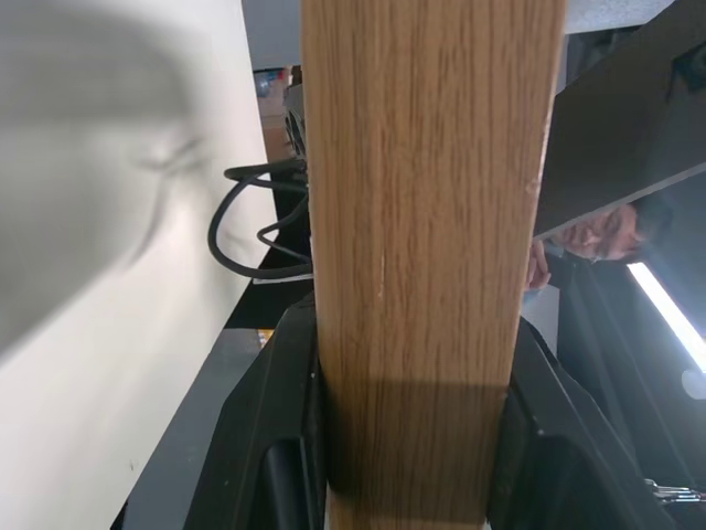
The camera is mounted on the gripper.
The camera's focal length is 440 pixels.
Prompt: Is the point at (132, 250) farther from the camera than the point at (169, 246)?
Response: No.

Prompt: How far are the point at (169, 246) and the point at (448, 104) from each other? In meters, please. Number only.
Response: 0.312

Prompt: Report the depth value at the point at (448, 104). In meters, please. Number only.
Response: 0.052

Prompt: how much deeper in the frame is the point at (152, 373) than the point at (498, 455)
In meters, please. Number only.
Response: 0.221

Prompt: Give the depth of the point at (504, 467) relative to the camera. In meters, please. Number only.
Response: 0.063

Prompt: Depth of the point at (362, 387) from the viewer? In meters, please. Number only.
Response: 0.063

